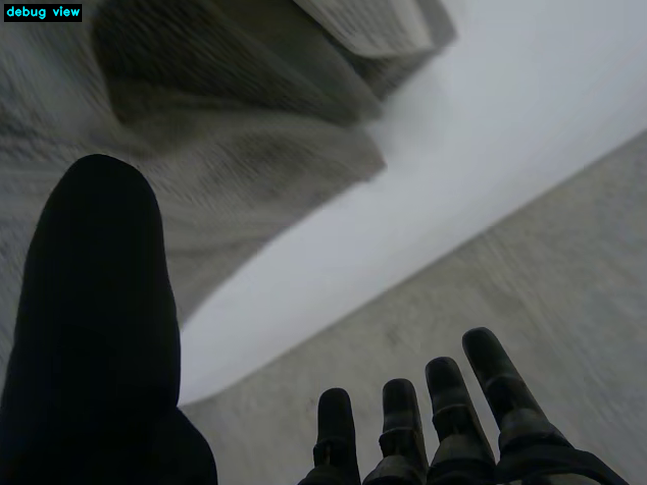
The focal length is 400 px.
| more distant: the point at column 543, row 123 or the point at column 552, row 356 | the point at column 552, row 356 |
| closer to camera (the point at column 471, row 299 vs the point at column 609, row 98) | the point at column 609, row 98 |
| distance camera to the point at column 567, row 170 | 51.2 cm |
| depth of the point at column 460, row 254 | 61.3 cm |
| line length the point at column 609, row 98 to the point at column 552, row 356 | 33.4 cm |
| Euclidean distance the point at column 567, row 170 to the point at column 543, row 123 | 20.1 cm |
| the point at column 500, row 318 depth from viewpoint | 57.4 cm |
